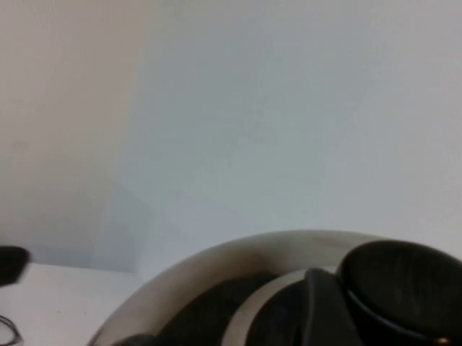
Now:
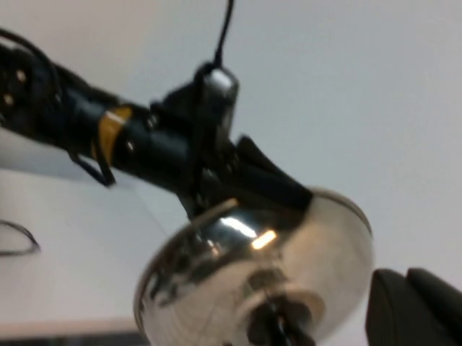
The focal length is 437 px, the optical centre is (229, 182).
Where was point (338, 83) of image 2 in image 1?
[325, 120]
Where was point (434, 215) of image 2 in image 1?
[457, 246]
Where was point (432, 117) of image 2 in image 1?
[433, 135]
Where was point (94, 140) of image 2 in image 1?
moved
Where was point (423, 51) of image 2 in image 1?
[409, 69]
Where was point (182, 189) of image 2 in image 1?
moved
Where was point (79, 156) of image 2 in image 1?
moved
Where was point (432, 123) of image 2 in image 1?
[433, 141]
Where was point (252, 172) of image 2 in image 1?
moved
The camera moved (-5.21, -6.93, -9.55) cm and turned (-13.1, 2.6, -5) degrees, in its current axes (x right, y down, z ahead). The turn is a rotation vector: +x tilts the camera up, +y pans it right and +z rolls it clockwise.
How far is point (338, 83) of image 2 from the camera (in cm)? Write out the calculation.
Same point in image 1: (325, 120)
Lens distortion: small
With the camera's turn undone = (325, 120) rotated by (13.1, -2.6, 5) degrees = (319, 22)
Shift in y = 22 - 83 = -61 px
Pixels from centre = 22 - 182 = -160 px
Depth = (focal length * move down - pixels from centre * move ahead) / shift = (437 * (-6.93) - (-160) * (-9.55)) / (-61) = (-3028.41 - 1528) / (-61) = -4556.41 / (-61) = 74.7 cm
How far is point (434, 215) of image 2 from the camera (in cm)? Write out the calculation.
Same point in image 1: (457, 246)
Lens distortion: small
With the camera's turn undone = (457, 246) rotated by (13.1, -2.6, 5) degrees = (428, 163)
Shift in y = 163 - 215 = -52 px
Pixels from centre = 163 - 182 = -19 px
Depth = (focal length * move down - pixels from centre * move ahead) / shift = (437 * (-6.93) - (-19) * (-9.55)) / (-52) = (-3028.41 - 181.45) / (-52) = -3209.86 / (-52) = 61.7 cm
